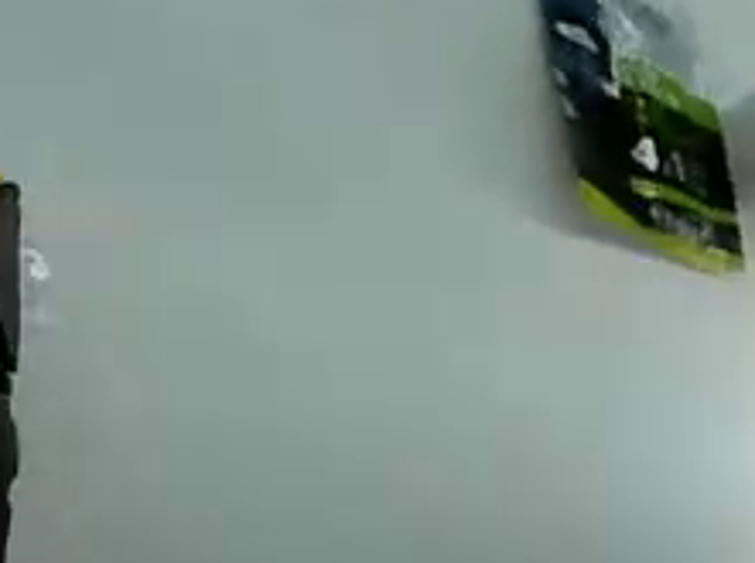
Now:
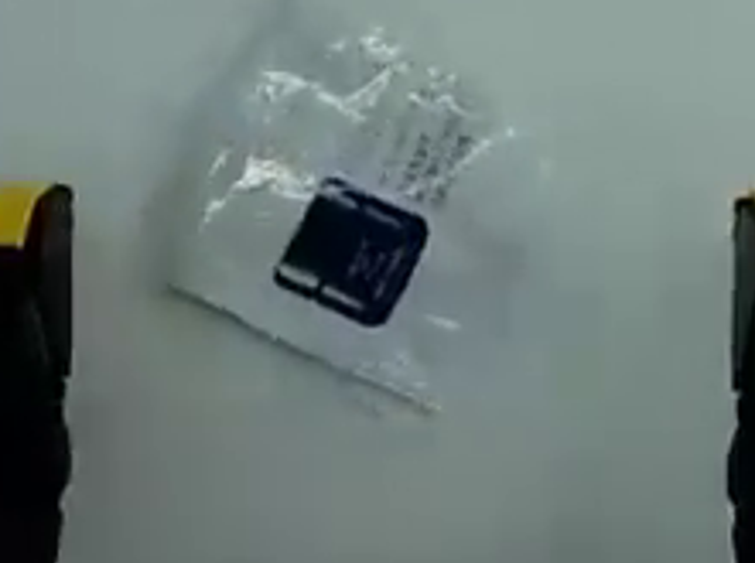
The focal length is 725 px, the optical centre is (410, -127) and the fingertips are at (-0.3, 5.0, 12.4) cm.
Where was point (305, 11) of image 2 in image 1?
out of view
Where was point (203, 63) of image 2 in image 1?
out of view
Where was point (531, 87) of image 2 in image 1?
[92, 299]
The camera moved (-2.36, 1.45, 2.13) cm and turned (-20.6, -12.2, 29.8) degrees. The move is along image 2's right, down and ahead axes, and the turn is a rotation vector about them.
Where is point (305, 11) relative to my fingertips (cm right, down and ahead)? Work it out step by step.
Match in image 1: out of view, so can't triangulate
Estimated depth ≈ 14.5 cm
Right of the camera = (x - centre x) * depth / focal length = (305 - 410) * 14.5 / 725 = -2.1 cm
Down from the camera = (y - centre y) * depth / focal length = (11 - (-127)) * 14.5 / 725 = 2.8 cm
From the fingertips = (right, down, depth) - fingertips = (-2.1, 2.8, 14.5) - (-0.3, 5.0, 12.4) = (-1.8, -2.2, 2.1) cm
Between the fingers? no
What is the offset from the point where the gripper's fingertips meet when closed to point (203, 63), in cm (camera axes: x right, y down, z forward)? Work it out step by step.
Match in image 1: out of view, so can't triangulate
Estimated depth ≈ 13.6 cm
Right of the camera ≈ -4.1 cm
Down from the camera ≈ 3.8 cm
From the fingertips = (right, down, depth) - fingertips = (-4.1, 3.8, 13.6) - (-0.3, 5.0, 12.4) = (-3.8, -1.2, 1.2) cm
Between the fingers? maybe
